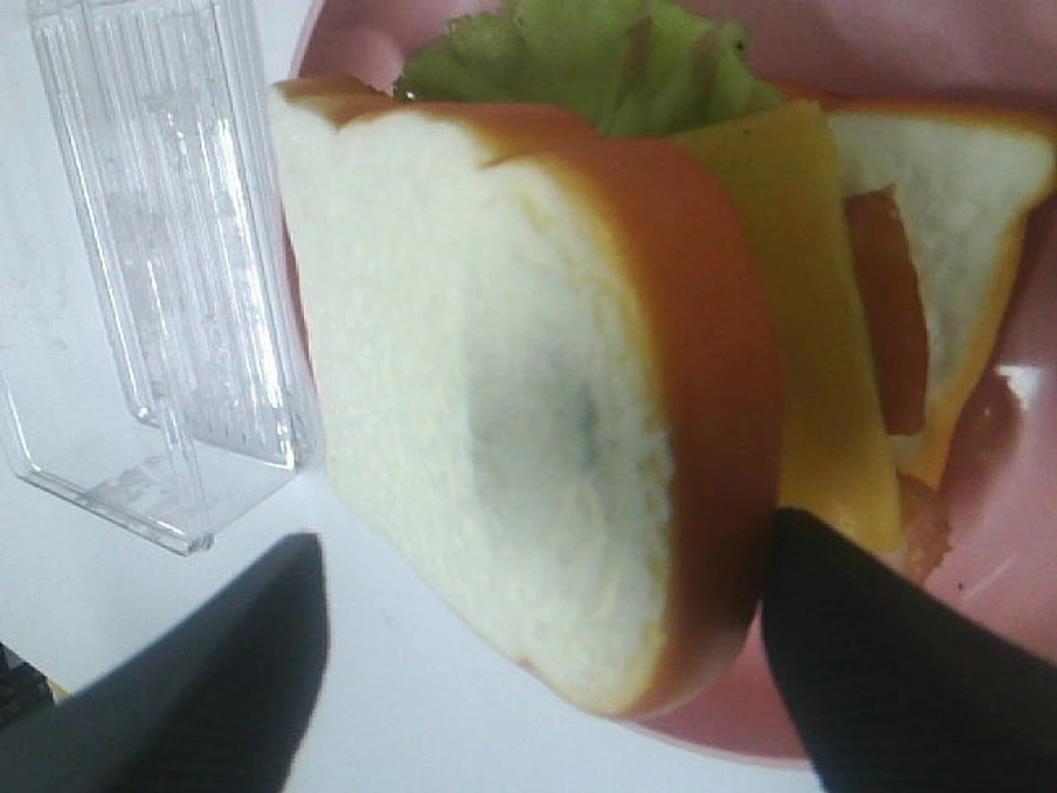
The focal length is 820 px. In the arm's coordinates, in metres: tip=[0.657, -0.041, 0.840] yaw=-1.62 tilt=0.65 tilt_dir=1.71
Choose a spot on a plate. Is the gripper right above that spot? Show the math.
Plate: pixel (988, 50)
Going straight down, the gripper lands at: (529, 581)
Offset right in the picture ≈ 0.030 m
Offset up in the picture ≈ 0.067 m
Picture right, in the arm's axes = (cos(yaw), sin(yaw)) = (cos(-1.62), sin(-1.62)) = (-0.049, -0.999)
Picture up, in the arm's axes = (-sin(yaw), cos(yaw)) = (0.999, -0.049)
Move = offset right · picture right + offset up · picture up = 0.030 · (-0.049, -0.999) + 0.067 · (0.999, -0.049) = (0.065, -0.033) m
Target = tip + move = (0.657, -0.041) + (0.065, -0.033) = (0.722, -0.074) m
Length of the move = √(0.065² + (-0.033)²) = 0.073 m
Lined up (within 0.02 m)? 0.073 ≥ 0.02, so no
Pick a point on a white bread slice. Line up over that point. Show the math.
White bread slice: pixel (540, 339)
Going straight down, the gripper lands at: (529, 581)
Offset right in the picture ≈ 0.002 m
Offset up in the picture ≈ 0.039 m
Picture right, in the arm's axes = (cos(yaw), sin(yaw)) = (cos(-1.62), sin(-1.62)) = (-0.049, -0.999)
Picture up, in the arm's axes = (-sin(yaw), cos(yaw)) = (0.999, -0.049)
Move = offset right · picture right + offset up · picture up = 0.002 · (-0.049, -0.999) + 0.039 · (0.999, -0.049) = (0.039, -0.004) m
Target = tip + move = (0.657, -0.041) + (0.039, -0.004) = (0.696, -0.045) m
Length of the move = √(0.039² + (-0.004)²) = 0.039 m
Lined up to begin with (within 0.02 m)? 0.039 ≥ 0.02, so no
